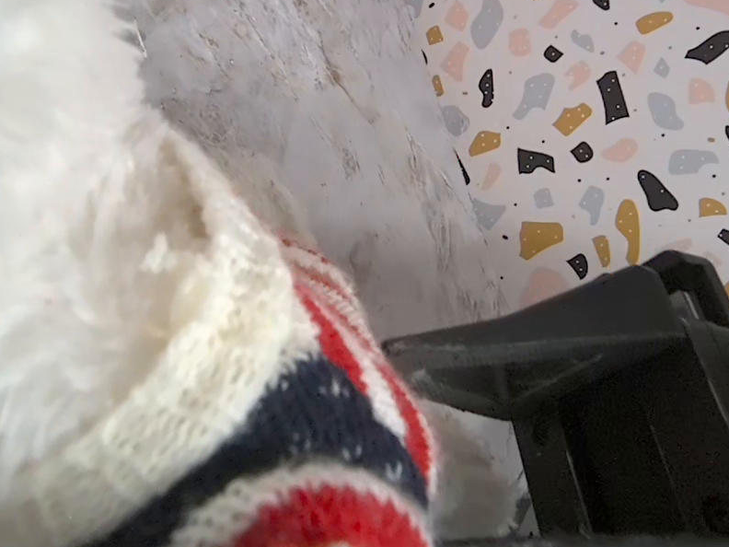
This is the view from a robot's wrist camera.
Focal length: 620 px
The surface at (x=540, y=479) appears at a camera distance of 20.6 cm.
distance from the surface at (x=702, y=244) to the surface at (x=540, y=479) is roughly 60.8 cm
Between the surface at (x=612, y=321) and the surface at (x=702, y=244), the greater distance from the camera belongs to the surface at (x=702, y=244).
The z-distance from the camera to the surface at (x=485, y=84) is 77.1 cm.
The camera sees the surface at (x=631, y=189) at a depth of 73.7 cm.
